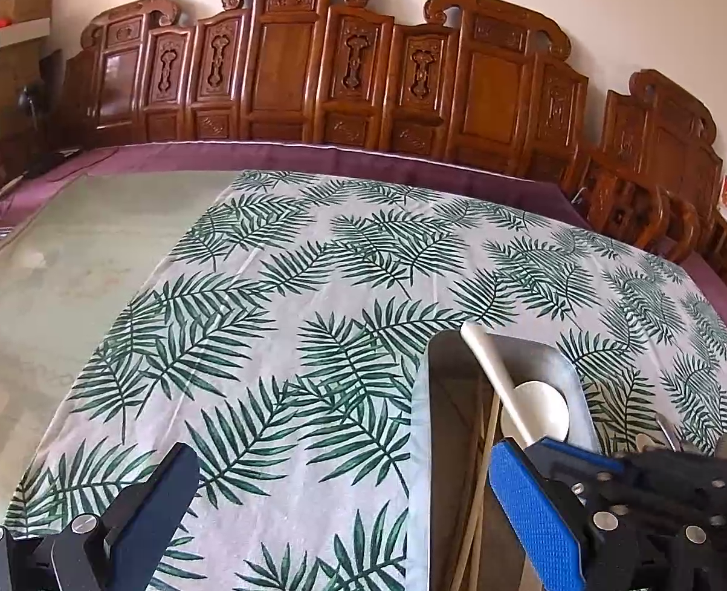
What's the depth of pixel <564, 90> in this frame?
approximately 102.6 cm

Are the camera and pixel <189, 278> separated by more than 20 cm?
yes

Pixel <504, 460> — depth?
approximately 10.1 cm

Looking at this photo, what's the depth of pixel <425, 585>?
approximately 12.9 cm

